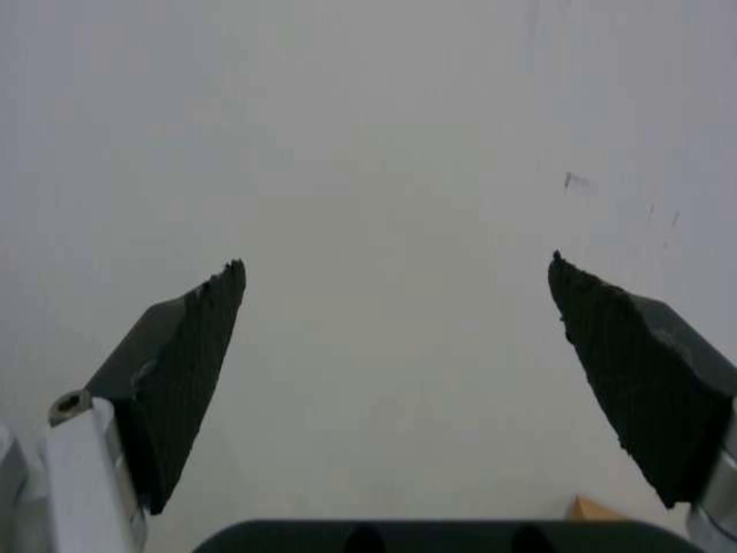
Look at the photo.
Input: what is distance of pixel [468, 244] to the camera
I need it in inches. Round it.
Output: 17
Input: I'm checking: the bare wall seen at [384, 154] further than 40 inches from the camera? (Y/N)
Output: N
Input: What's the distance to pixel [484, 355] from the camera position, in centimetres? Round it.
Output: 46
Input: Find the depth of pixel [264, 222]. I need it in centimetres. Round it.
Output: 48
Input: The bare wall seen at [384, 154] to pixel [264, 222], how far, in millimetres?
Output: 169
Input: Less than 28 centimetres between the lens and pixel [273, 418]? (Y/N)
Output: N
